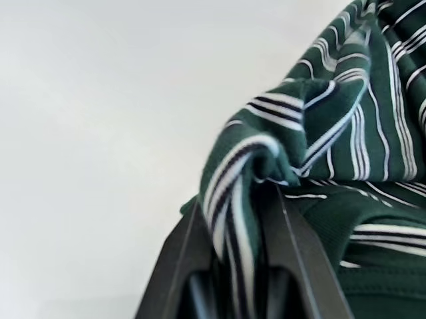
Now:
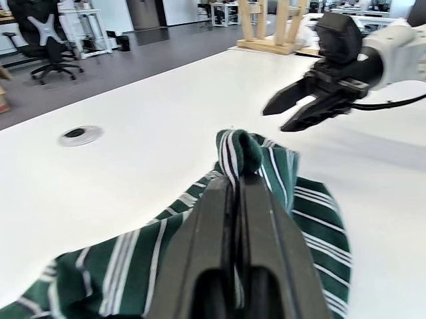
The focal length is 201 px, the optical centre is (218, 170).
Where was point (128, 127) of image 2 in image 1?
out of view
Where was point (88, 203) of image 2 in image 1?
[90, 47]
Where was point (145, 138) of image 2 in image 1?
out of view
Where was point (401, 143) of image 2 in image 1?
out of view
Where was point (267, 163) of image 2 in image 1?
moved
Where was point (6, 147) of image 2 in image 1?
out of view
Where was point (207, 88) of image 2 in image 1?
out of view
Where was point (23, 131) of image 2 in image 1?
out of view
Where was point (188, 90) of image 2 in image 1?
out of view
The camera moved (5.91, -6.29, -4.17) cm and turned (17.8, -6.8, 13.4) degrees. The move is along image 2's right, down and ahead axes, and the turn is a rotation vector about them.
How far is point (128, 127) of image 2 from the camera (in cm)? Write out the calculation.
In image 1: out of view, so can't triangulate
Depth ≈ 38.9 cm
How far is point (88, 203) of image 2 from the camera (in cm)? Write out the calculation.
In image 1: (90, 47)
Lens distortion: small
With the camera's turn undone = (90, 47) rotated by (-17.8, 6.8, -13.4) degrees = (118, 149)
Disparity in y = 149 - 203 = -54 px
Pixels from centre = 149 - 170 = -21 px
Depth = (focal length * move down - pixels from centre * move ahead) / disparity = (201 * (-6.29) - (-21) * (-4.17)) / (-54) = (-1264.29 - 87.57) / (-54) = -1351.86 / (-54) = 25.0 cm
